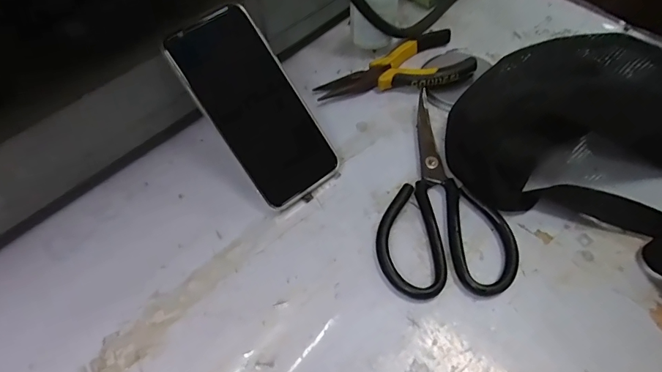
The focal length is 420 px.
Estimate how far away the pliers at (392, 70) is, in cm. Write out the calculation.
Edges: (316, 91), (475, 58)
Actual size parallel to the image plane ≈ 16.4 cm
Size in the image = √((475 − 316)² + (91 − 58)²) = 162 px
Distance = focal length × actual size / size in the image = 420 × 16.4 / 162 = 42.5 cm
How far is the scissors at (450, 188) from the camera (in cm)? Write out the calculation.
Edges: (416, 112), (516, 275)
Actual size parallel to the image plane ≈ 16.1 cm
Size in the image = √((516 − 416)² + (275 − 112)²) = 191 px
Distance = focal length × actual size / size in the image = 420 × 16.1 / 191 = 35.4 cm
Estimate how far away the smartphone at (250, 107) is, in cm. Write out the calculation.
Edges: (196, 22), (310, 192)
Actual size parallel to the image plane ≈ 17.0 cm
Size in the image = √((310 − 196)² + (192 − 22)²) = 205 px
Distance = focal length × actual size / size in the image = 420 × 17.0 / 205 = 34.8 cm
